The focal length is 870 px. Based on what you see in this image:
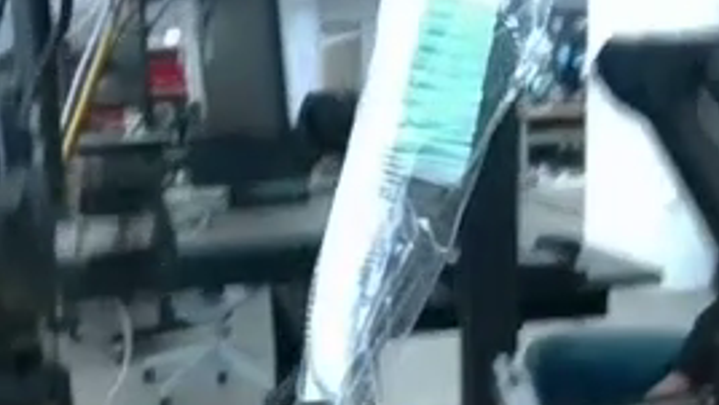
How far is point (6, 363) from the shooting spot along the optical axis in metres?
0.56

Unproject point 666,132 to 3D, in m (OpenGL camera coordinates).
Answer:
(0.276, 0.061, -0.841)

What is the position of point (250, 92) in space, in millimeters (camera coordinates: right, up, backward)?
(-137, 134, -1082)

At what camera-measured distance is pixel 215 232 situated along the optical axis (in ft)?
3.48

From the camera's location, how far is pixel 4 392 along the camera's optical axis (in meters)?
0.56

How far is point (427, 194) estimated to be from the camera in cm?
12.4

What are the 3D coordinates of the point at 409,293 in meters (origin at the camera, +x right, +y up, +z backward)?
(0.007, -0.013, -0.122)

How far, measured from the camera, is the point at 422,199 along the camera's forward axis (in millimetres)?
124

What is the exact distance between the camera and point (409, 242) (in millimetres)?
123

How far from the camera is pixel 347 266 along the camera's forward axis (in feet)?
0.40

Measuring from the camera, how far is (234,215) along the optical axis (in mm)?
1145

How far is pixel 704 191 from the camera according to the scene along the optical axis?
2.615ft
